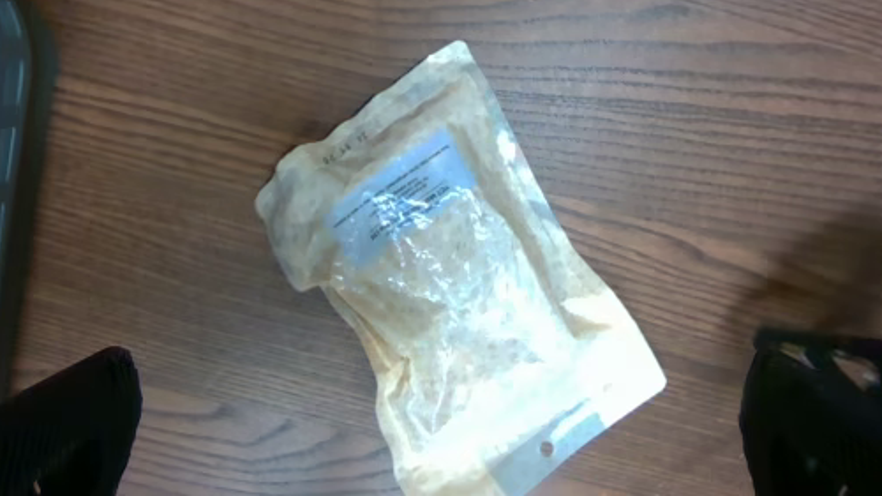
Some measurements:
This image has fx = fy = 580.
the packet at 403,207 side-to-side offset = left 14 millimeters
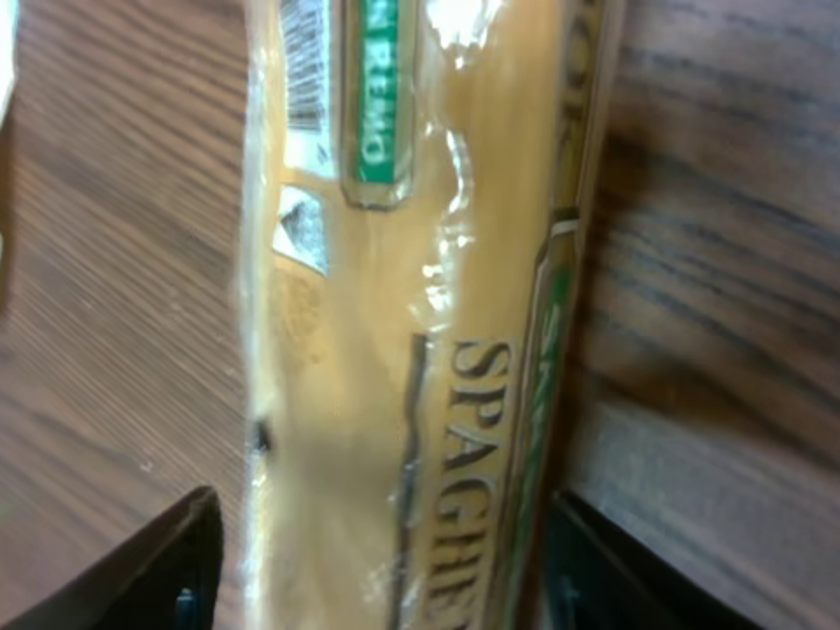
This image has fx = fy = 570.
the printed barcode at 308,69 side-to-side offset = left 10 millimeters
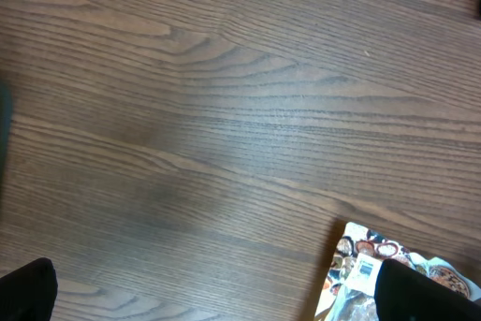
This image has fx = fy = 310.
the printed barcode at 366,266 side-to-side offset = right 173 millimeters
